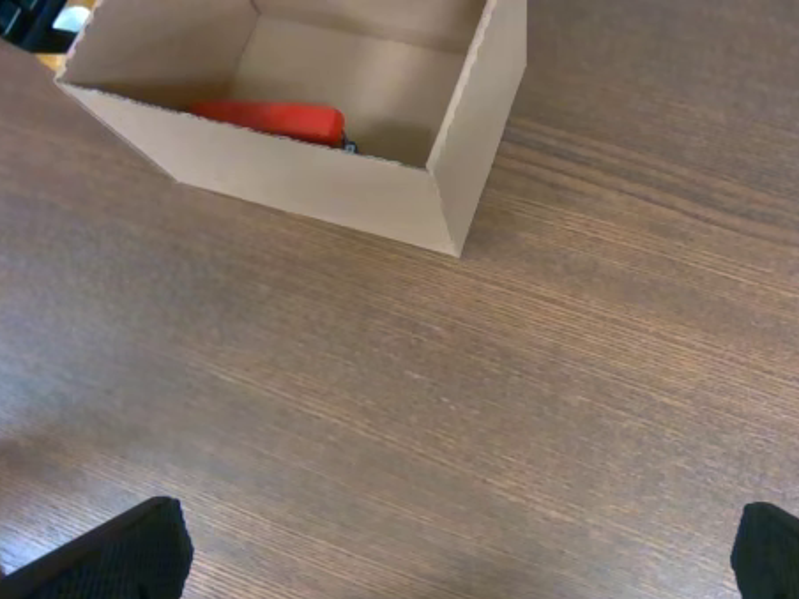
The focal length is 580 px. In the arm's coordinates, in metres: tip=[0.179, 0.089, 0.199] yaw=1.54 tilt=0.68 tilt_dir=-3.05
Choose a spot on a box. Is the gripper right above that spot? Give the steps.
Box: pixel (311, 168)
Spot straight below the gripper: (504, 483)
Gap right in the image ≈ -0.089 m
Gap up in the image ≈ 0.145 m
Image right, in the arm's axes = (cos(yaw), sin(yaw)) = (cos(1.54), sin(1.54)) = (0.031, 1.000)
Image up, in the arm's axes = (-sin(yaw), cos(yaw)) = (-1.000, 0.031)
Move = gap right × image right + gap up × image up = -0.089 × (0.031, 1.000) + 0.145 × (-1.000, 0.031) = (-0.148, -0.085) m
Goal = tip + move = (0.179, 0.089) + (-0.148, -0.085) = (0.031, 0.004) m
Length of the move = √((-0.148)² + (-0.085)²) = 0.171 m
Lined up (within 0.02 m)? 0.171 ≥ 0.02, so no
